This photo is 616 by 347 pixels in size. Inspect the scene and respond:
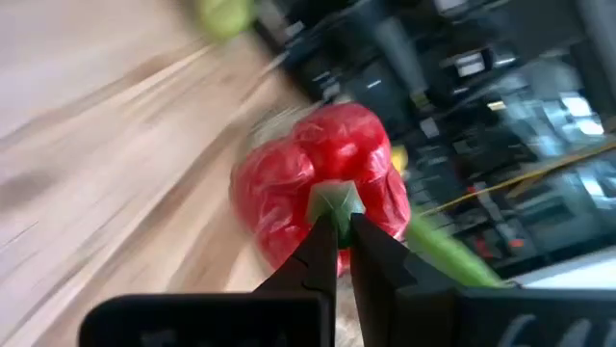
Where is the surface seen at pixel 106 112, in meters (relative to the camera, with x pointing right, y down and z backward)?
(-0.173, -0.051, -0.256)

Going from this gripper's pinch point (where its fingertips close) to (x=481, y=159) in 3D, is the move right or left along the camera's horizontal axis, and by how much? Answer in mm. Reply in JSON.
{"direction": "right", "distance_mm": 1186}

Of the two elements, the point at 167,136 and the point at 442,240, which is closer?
the point at 167,136

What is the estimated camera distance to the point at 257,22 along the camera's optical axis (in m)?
0.536

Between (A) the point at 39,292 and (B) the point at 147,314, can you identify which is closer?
(B) the point at 147,314

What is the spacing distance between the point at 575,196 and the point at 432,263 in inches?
150.75

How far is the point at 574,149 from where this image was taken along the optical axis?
279.7 centimetres

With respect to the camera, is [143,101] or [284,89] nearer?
[143,101]

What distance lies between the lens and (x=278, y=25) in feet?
1.890

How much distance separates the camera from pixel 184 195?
0.277 metres

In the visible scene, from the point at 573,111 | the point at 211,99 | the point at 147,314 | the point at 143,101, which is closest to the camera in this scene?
the point at 147,314

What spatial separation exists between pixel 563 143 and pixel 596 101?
402 millimetres

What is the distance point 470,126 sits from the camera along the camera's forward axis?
2.105 metres

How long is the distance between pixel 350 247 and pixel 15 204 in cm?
20.9

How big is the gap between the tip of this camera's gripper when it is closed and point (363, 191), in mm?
18

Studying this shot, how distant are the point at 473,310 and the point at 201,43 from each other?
450mm

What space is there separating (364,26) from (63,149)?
0.455 metres

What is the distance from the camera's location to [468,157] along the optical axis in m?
2.215

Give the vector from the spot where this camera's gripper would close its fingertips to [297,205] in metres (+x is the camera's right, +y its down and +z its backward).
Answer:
(-0.017, -0.006, -0.011)

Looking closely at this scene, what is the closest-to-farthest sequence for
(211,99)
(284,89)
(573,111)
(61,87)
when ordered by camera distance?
(61,87), (211,99), (284,89), (573,111)

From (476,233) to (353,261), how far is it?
11.033ft

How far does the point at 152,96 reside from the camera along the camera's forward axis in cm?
30.3

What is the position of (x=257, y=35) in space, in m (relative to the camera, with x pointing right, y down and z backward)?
(-0.099, -0.241, -0.542)

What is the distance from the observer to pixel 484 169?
89.11 inches

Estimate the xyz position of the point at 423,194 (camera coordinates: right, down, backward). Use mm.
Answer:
(1260, 241, -3574)

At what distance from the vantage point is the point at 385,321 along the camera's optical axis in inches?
2.47

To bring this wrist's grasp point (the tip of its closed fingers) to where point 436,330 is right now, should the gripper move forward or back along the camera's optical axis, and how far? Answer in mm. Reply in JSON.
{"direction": "back", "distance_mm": 67}
